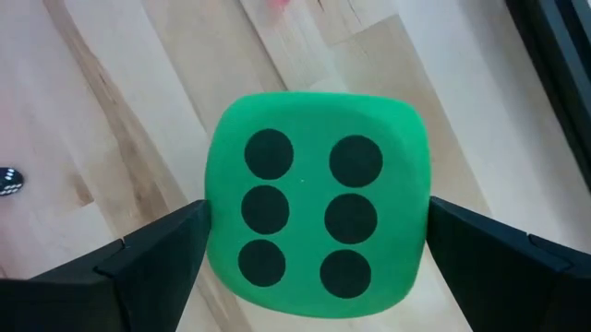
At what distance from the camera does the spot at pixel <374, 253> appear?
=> Around 9.7 centimetres.
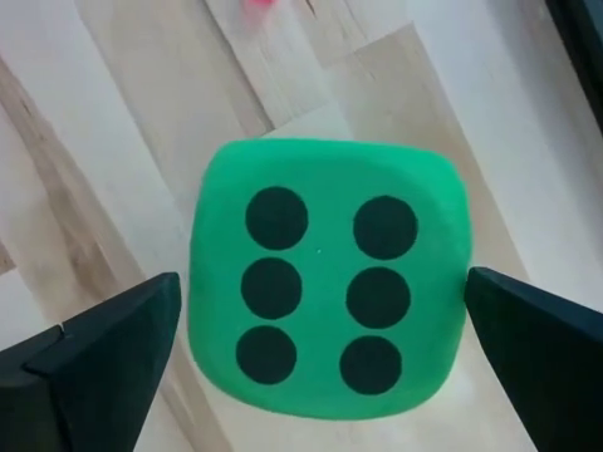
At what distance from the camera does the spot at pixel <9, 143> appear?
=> Around 19.2 centimetres.
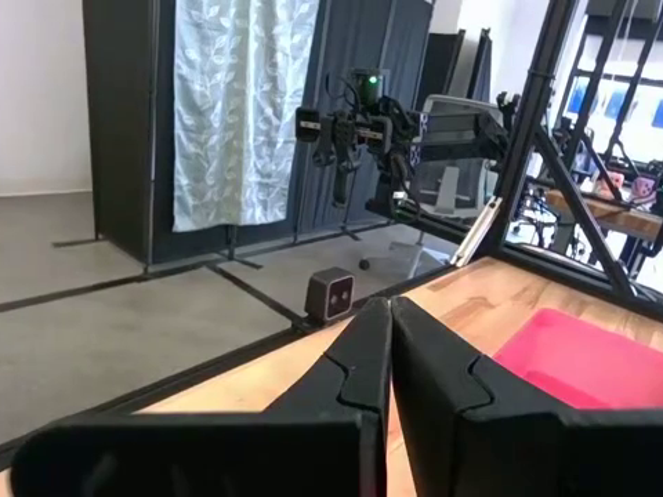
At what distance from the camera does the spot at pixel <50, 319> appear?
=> Around 184.0 centimetres.
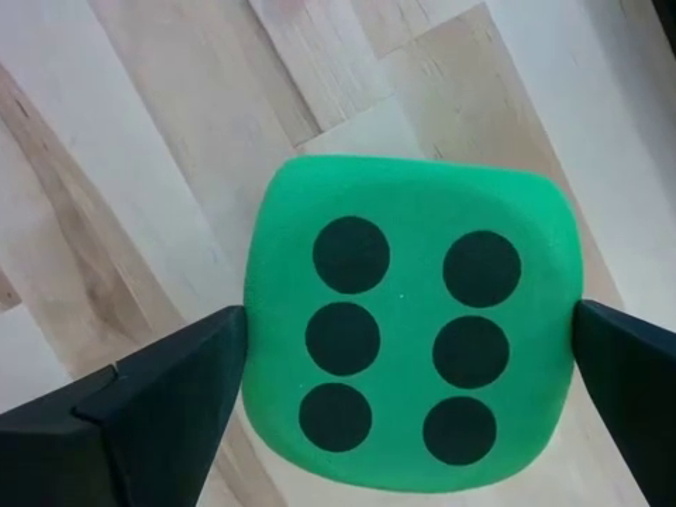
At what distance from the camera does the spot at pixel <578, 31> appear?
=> Around 15.8 centimetres.
